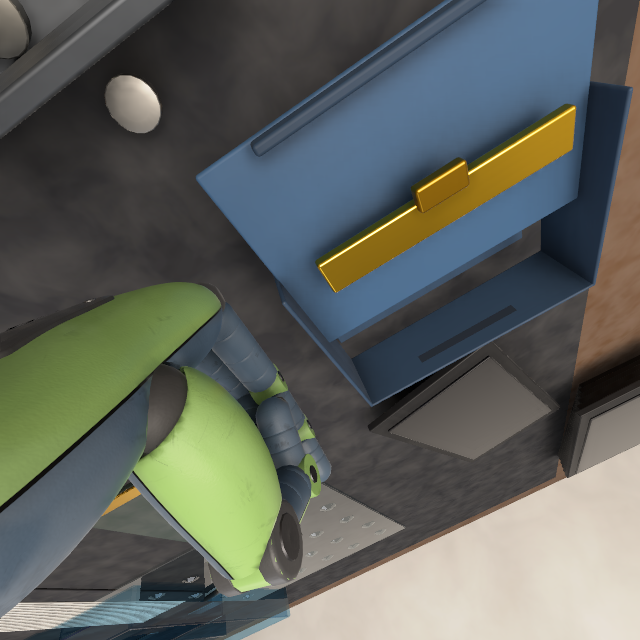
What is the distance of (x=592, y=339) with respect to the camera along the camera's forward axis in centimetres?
56.7

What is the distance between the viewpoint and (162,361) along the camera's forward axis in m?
0.078

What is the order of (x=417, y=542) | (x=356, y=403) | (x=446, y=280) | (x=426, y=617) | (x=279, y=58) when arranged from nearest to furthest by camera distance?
1. (x=279, y=58)
2. (x=446, y=280)
3. (x=356, y=403)
4. (x=417, y=542)
5. (x=426, y=617)

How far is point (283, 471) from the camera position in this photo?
5.02 inches

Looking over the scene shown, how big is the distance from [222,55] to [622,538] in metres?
2.240

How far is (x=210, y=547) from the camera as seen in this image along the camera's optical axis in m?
0.082

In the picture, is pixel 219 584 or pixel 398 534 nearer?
pixel 219 584

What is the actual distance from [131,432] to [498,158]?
207 mm

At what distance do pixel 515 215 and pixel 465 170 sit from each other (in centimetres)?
9.2

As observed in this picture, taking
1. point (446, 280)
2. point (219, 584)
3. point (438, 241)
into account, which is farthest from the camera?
point (446, 280)

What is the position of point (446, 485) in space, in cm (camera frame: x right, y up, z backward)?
(32.6, -42.6, -84.9)

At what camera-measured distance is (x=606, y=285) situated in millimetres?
469

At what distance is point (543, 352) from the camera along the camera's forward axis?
0.526 meters

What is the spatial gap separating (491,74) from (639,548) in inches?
84.95

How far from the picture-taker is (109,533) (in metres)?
0.514

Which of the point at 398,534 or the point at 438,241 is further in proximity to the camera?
the point at 398,534

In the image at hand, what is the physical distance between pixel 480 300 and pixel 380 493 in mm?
594

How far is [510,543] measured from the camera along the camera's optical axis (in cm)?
165.0

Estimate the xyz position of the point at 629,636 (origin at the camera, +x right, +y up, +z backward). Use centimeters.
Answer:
(124.7, -127.6, -132.8)

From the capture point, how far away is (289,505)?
105 millimetres

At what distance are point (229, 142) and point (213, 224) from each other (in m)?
0.058

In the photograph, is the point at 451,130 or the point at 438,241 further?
the point at 438,241

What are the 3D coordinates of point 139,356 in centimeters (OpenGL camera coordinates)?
(-3.9, -0.8, -7.1)
